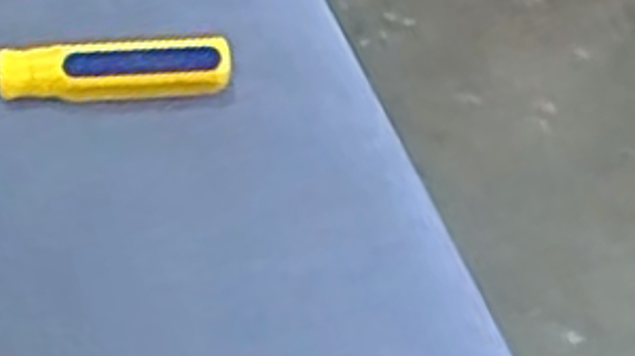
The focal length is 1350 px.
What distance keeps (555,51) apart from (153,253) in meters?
1.318

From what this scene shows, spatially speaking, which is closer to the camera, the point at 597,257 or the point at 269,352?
the point at 269,352

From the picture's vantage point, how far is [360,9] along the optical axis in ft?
6.258

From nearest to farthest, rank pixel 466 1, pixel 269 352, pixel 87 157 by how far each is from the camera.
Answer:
pixel 269 352 → pixel 87 157 → pixel 466 1

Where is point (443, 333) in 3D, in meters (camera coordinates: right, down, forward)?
(0.055, 0.069, 0.609)

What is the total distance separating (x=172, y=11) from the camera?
0.740m

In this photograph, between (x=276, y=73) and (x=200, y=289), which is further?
(x=276, y=73)

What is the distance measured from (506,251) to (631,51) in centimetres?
40.3

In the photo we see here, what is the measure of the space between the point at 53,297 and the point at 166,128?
0.387 feet

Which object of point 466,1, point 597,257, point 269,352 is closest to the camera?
point 269,352

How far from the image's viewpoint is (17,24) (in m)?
0.712

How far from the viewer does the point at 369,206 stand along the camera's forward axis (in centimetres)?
65.8

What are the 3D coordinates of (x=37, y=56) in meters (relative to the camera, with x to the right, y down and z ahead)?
(-0.135, -0.059, 0.639)

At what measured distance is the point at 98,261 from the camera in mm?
605

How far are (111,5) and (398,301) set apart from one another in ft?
0.793

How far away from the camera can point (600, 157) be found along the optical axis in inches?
69.54

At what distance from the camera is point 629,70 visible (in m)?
1.864

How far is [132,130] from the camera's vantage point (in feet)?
2.162

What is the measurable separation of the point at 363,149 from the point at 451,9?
1.232 meters

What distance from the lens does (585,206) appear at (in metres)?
1.711

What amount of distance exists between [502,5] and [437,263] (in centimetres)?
129.6

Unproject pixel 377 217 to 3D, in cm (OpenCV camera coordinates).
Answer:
(2.9, 1.9, 65.4)

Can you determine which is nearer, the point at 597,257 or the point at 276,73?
the point at 276,73
